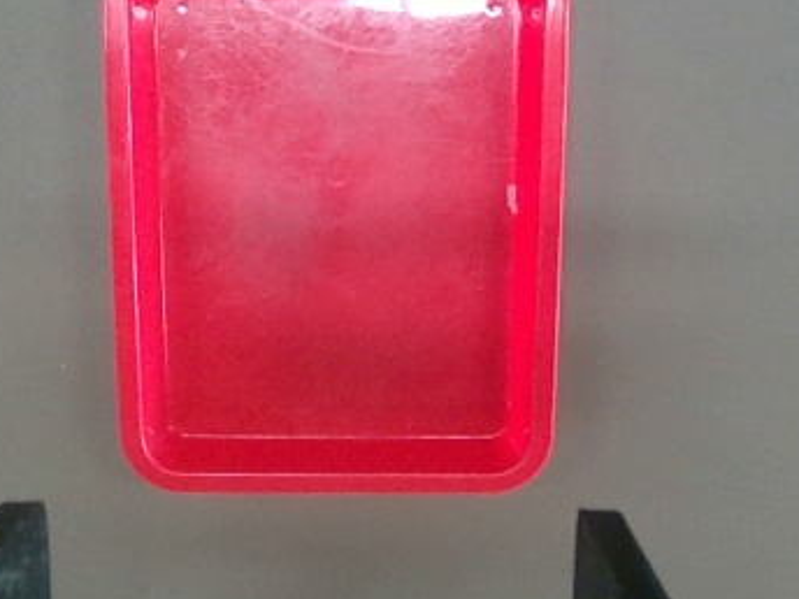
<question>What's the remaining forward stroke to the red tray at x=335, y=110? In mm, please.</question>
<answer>Still 392mm.</answer>
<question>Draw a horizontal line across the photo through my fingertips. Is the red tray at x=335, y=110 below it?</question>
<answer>No.</answer>
